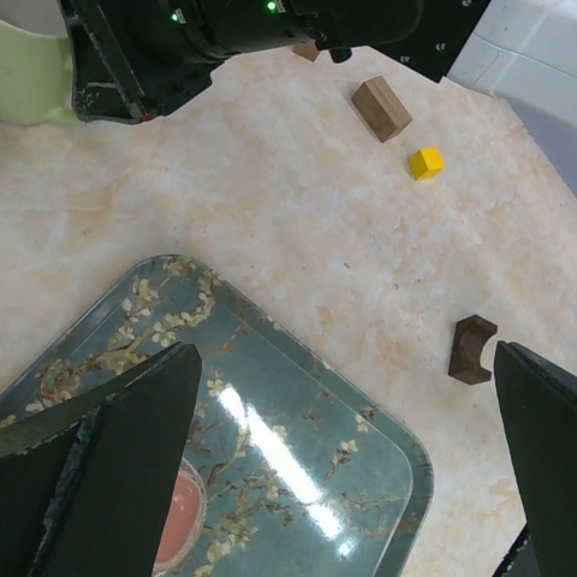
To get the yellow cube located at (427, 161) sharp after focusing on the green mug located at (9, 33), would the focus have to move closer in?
no
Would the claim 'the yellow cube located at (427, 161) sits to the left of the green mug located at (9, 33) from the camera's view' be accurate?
no
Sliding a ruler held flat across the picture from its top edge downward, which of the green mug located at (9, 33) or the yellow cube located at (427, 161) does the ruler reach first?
the green mug
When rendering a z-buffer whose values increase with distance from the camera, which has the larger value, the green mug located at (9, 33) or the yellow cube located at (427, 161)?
the yellow cube
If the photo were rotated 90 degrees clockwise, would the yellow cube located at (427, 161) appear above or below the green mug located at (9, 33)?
below
